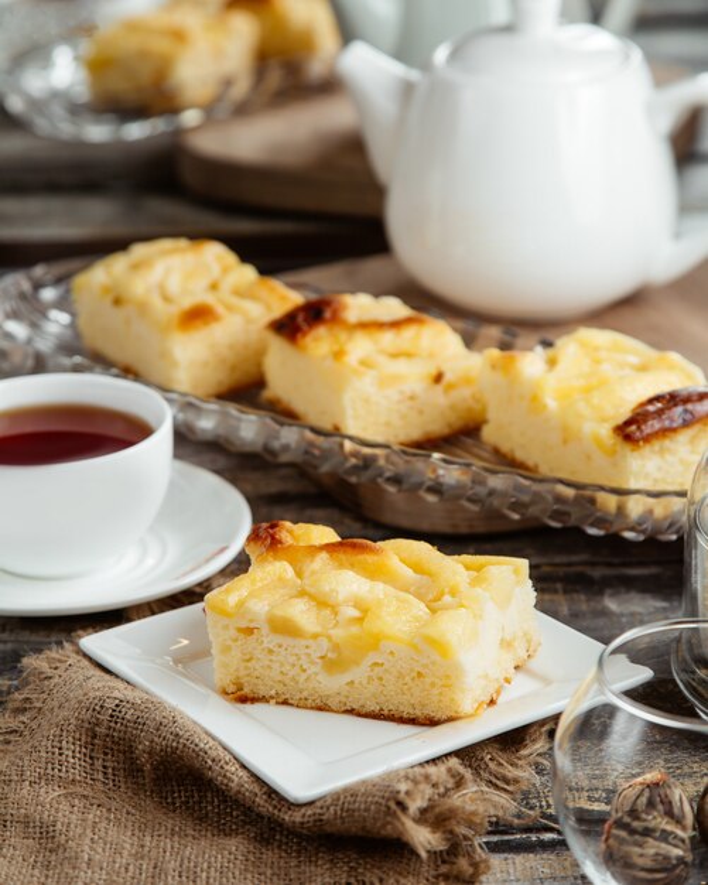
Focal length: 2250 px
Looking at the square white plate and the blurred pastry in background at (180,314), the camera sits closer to the square white plate.
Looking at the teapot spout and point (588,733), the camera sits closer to point (588,733).
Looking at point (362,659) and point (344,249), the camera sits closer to point (362,659).
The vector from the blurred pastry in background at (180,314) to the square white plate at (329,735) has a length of 277 mm.
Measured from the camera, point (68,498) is 760 mm away.
